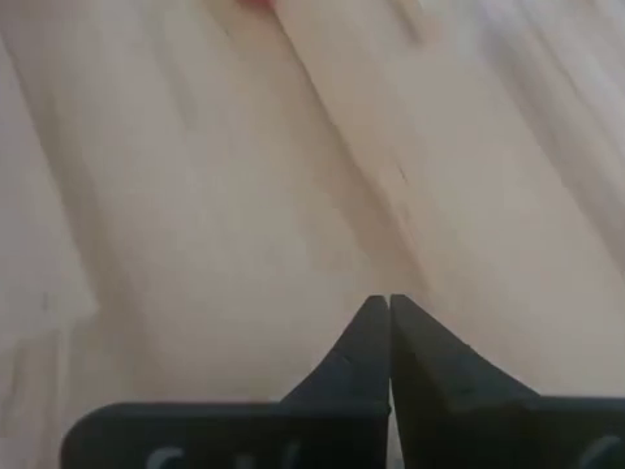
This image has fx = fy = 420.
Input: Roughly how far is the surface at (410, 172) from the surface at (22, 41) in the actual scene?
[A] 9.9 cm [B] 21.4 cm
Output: B
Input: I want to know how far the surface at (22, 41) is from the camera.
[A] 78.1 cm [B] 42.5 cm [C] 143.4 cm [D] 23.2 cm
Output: D
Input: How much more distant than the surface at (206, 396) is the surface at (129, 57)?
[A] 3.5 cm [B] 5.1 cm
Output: B
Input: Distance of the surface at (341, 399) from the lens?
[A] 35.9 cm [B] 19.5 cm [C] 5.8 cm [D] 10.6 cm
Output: C
